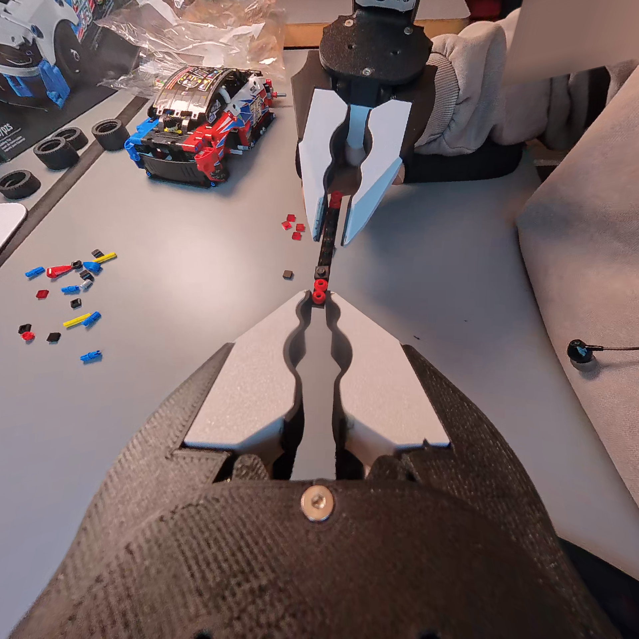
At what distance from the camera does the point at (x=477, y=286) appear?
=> 0.245 meters.
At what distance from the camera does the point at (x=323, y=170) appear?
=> 0.170 meters.
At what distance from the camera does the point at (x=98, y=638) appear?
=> 0.036 meters.
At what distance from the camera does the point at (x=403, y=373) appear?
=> 0.084 meters.
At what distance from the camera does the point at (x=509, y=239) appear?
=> 0.269 meters.
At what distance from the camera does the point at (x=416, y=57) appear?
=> 0.176 meters.
